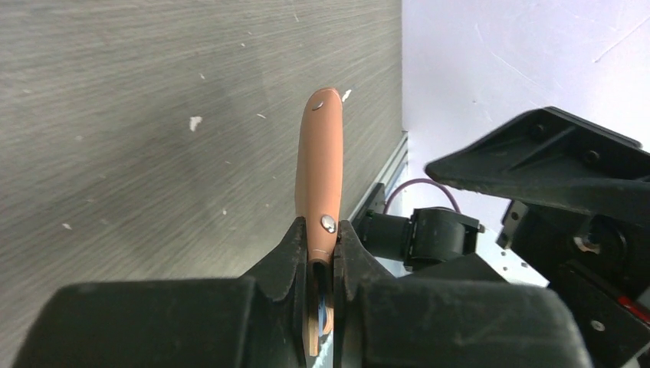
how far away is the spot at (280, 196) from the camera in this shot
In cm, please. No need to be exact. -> The camera is 28cm from the spot at (280, 196).
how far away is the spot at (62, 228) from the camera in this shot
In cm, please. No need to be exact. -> The camera is 13cm from the spot at (62, 228).
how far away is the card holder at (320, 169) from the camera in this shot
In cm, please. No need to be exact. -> The camera is 13cm from the card holder at (320, 169).
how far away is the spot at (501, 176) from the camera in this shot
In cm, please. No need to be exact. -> The camera is 16cm from the spot at (501, 176).
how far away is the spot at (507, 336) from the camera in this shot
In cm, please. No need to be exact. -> The camera is 3cm from the spot at (507, 336).
